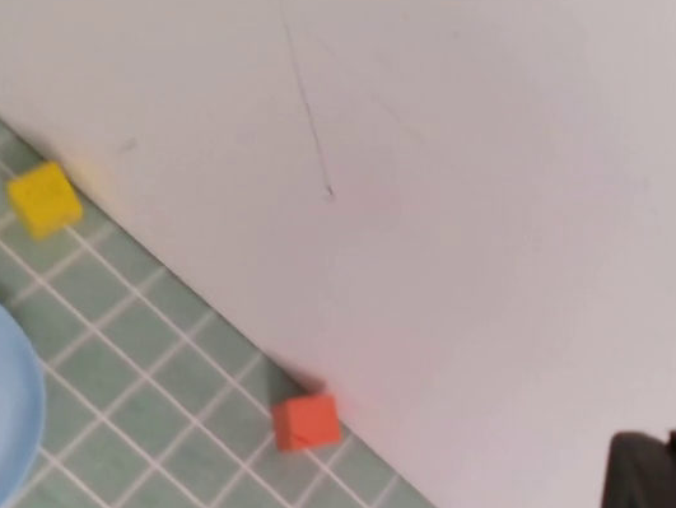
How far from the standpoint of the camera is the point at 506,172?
1.002 ft

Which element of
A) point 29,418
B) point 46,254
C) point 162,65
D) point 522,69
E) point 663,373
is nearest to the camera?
point 522,69

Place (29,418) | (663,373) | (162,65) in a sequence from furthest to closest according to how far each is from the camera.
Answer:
1. (29,418)
2. (162,65)
3. (663,373)

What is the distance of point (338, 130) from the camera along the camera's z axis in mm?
348

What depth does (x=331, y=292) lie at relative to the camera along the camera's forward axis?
455 mm

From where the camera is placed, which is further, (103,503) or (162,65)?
(103,503)

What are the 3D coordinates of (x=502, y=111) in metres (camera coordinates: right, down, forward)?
(0.061, -0.053, 0.285)

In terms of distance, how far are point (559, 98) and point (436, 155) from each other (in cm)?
6.6

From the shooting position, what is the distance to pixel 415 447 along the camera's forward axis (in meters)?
0.54

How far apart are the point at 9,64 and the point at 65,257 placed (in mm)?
135

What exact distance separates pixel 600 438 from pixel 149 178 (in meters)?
0.31

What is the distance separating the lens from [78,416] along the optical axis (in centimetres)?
50.7

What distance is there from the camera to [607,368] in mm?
354

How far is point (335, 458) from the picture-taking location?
584 millimetres

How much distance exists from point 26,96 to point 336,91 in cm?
26.8

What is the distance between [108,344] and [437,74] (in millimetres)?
341

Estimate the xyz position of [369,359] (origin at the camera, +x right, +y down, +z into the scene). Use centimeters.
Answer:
(2.0, 6.7, 48.7)

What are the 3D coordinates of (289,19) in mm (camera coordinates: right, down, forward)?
(-20, -96, 318)

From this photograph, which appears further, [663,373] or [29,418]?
[29,418]

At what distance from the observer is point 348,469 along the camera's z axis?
58.6cm

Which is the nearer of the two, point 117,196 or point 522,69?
point 522,69

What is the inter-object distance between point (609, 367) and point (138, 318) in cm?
33.5

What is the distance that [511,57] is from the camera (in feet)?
0.88
